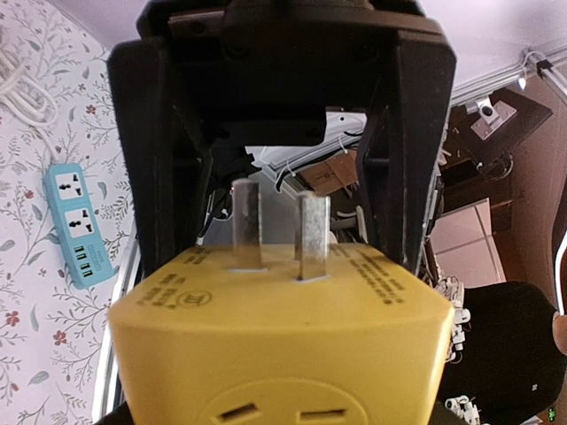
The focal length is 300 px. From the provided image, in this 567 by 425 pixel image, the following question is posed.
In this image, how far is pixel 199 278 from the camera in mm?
67

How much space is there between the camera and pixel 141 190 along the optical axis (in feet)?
0.248

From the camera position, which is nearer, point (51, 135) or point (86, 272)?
point (86, 272)

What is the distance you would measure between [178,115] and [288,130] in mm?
50

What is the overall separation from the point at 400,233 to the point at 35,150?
437mm

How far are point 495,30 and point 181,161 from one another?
0.686 metres

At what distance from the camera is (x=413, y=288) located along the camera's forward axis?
5.9 cm

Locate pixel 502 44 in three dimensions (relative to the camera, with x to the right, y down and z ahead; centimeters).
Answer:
(48.1, -35.4, 46.6)

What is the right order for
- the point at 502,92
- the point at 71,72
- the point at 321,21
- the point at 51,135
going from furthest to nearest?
1. the point at 502,92
2. the point at 71,72
3. the point at 51,135
4. the point at 321,21

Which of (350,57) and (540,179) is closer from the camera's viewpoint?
(350,57)

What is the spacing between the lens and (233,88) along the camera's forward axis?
10.3 cm

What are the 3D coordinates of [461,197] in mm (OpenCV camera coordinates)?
(3061, -169, 4513)

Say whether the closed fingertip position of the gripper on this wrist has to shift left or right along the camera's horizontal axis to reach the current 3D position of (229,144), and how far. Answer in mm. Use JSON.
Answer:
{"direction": "left", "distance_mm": 24}

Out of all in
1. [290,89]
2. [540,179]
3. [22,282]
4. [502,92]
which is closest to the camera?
[290,89]

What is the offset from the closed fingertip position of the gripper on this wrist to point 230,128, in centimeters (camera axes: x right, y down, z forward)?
(-2.2, -8.6, 3.1)

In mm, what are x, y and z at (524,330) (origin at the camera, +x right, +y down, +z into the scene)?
(752, 380, 671)

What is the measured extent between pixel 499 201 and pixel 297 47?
583.5 cm

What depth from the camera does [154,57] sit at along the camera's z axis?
7.2 cm

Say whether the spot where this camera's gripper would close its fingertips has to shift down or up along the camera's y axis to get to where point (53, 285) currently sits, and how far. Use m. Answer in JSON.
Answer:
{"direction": "down", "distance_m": 0.041}

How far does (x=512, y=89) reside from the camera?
558 mm

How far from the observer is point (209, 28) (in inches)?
3.33

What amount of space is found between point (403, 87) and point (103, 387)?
1.378 ft

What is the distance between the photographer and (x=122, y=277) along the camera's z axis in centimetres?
37.4

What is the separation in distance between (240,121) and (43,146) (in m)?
0.371

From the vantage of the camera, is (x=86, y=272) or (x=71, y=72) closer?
(x=86, y=272)

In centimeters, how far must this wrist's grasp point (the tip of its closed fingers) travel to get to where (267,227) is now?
61.2

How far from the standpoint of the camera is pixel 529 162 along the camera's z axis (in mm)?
3610
